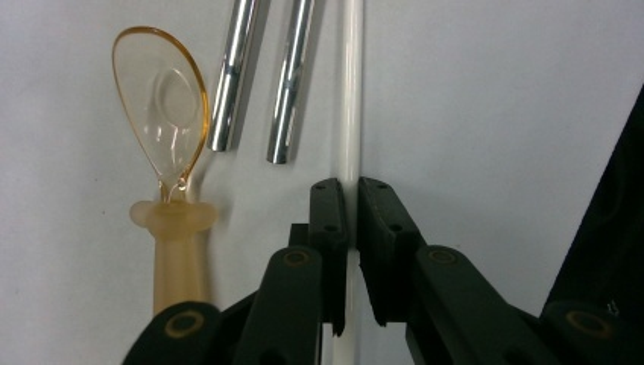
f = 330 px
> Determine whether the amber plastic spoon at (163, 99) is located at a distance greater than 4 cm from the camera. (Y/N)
Y
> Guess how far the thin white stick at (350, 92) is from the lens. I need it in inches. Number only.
4.1
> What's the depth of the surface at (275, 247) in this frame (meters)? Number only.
0.113
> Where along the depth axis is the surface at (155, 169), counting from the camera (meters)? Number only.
0.111
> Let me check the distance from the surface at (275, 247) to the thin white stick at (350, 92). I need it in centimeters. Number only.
5.7
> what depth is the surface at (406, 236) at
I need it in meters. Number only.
0.071
